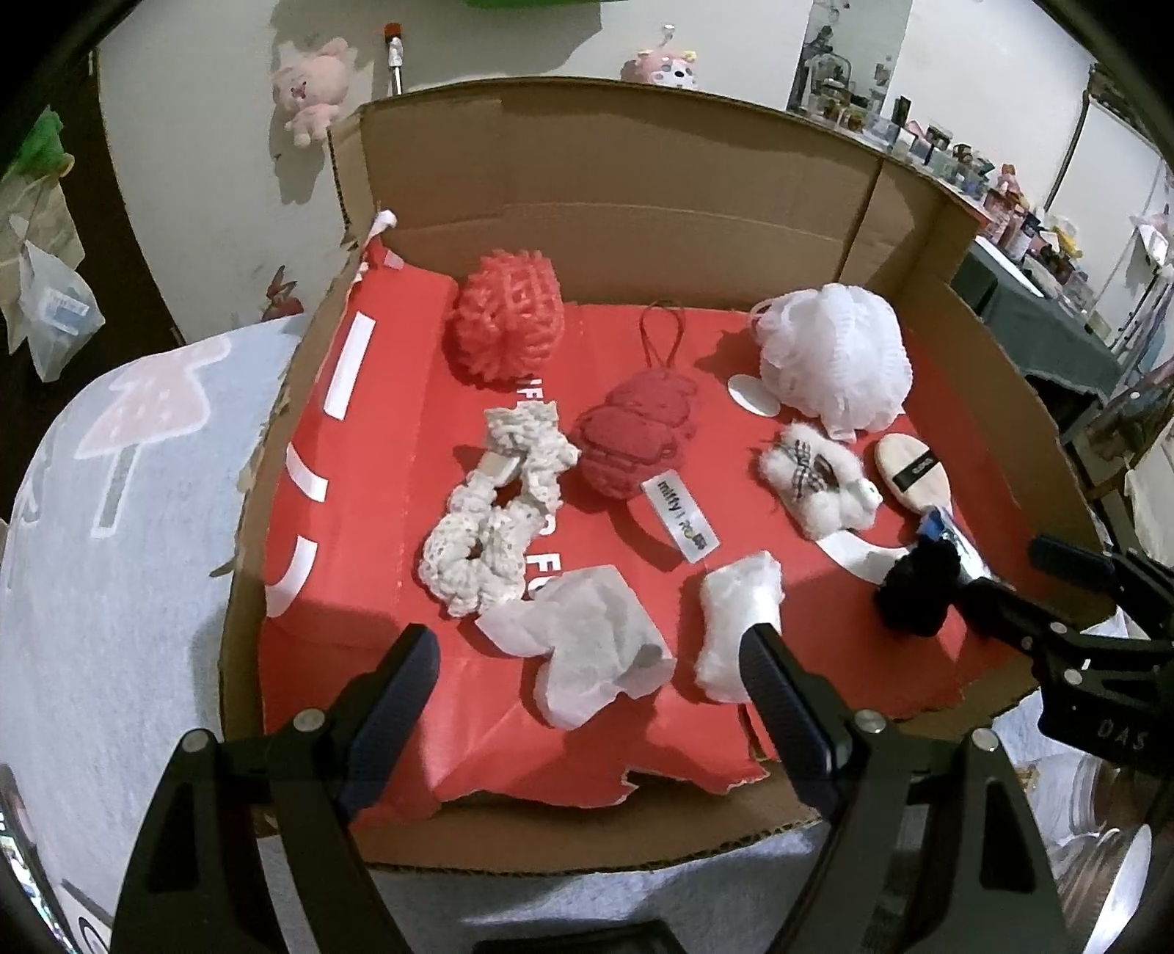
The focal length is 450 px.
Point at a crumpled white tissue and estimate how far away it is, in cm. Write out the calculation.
Position in the image: (588, 646)
Edge pixels: (540, 586), (614, 700)
Apparent size = √((614 - 540)² + (700 - 586)²) = 136 px
Physical size ≈ 4.3 cm
Depth = focal length · physical size / apparent size = 450 · 4.3 / 136 = 14.2 cm
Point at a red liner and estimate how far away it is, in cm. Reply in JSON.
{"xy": [381, 454], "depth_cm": 15.9}
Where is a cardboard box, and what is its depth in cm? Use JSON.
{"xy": [624, 169], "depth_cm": 17.8}
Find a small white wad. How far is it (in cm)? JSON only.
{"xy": [734, 616], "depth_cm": 13.9}
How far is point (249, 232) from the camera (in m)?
0.75
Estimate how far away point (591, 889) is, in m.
0.11
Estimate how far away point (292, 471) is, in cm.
12.2
